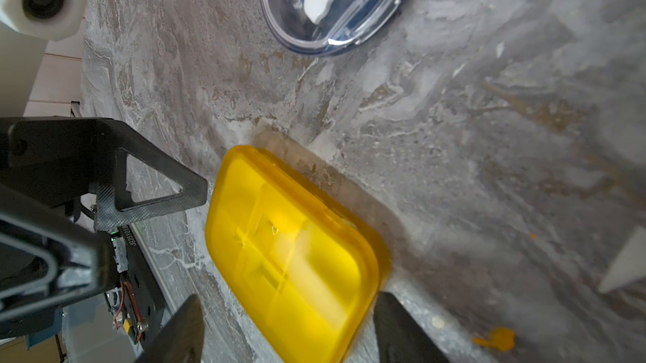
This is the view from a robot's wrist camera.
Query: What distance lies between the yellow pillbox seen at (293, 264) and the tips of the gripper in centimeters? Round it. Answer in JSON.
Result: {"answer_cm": 3}
